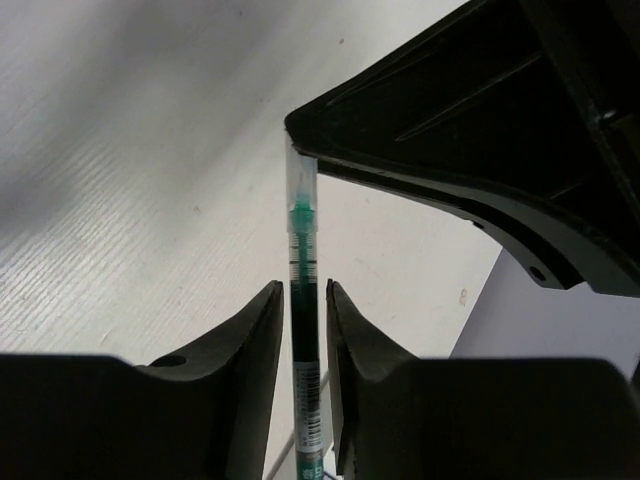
If I'm looking through this camera, how far away is the spot at pixel (448, 335)?
1. 426 millimeters
2. 619 millimeters
2.
Depth to the spot at pixel (244, 55), please.
1. 283 millimeters
2. 114 millimeters
3. 73 millimeters
4. 180 millimeters
1.
What is the direct line distance between the spot at pixel (244, 55) and the spot at pixel (61, 118)?
1. 28 millimeters
2. 131 millimeters
3. 47 millimeters
4. 78 millimeters
2.
At what distance from the camera does the spot at pixel (3, 301) appear?
1. 60 millimeters
2. 213 millimeters
3. 114 millimeters
2.
Looking at this photo, what's the depth of the spot at pixel (273, 232)?
1. 178 millimeters
2. 334 millimeters
2.
The spot at pixel (342, 78) — depth?
1. 635 millimeters
2. 354 millimeters
2.
